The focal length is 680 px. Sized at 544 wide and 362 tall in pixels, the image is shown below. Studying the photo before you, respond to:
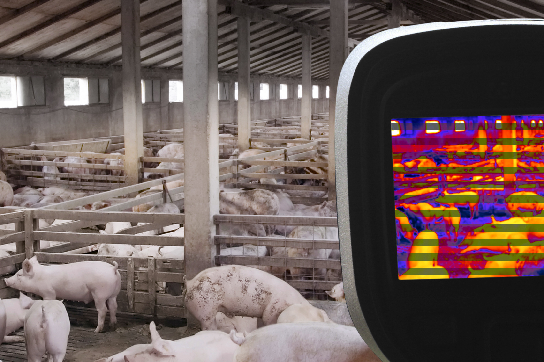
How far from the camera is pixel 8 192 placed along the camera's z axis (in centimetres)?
1231

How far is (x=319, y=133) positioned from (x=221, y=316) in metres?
15.4

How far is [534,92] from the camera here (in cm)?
92

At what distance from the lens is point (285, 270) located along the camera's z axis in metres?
7.41

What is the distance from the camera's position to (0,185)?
1223 cm

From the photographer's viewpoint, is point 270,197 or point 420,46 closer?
point 420,46

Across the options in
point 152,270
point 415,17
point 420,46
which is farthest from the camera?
point 415,17

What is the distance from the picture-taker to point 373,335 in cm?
88

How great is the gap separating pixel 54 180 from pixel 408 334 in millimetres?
14065

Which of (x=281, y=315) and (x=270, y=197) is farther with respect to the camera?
(x=270, y=197)

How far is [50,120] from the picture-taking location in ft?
68.4

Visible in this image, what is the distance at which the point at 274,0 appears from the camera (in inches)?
722

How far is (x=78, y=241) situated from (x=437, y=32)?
7.34 meters

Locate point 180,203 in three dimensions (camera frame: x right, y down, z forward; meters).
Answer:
(-1.47, 0.36, 11.06)

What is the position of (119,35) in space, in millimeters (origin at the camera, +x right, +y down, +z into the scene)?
(-4349, -4174, 19866)

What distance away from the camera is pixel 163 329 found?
23.8 ft

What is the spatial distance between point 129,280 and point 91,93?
52.6 ft

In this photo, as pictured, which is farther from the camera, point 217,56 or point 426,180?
point 217,56

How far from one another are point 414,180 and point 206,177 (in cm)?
699

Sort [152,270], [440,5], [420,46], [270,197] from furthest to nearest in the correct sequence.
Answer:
[440,5] > [270,197] > [152,270] > [420,46]

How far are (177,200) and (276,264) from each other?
397cm

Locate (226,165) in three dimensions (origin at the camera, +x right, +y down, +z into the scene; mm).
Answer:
(-784, -276, 11989)

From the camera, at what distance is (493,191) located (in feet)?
2.98
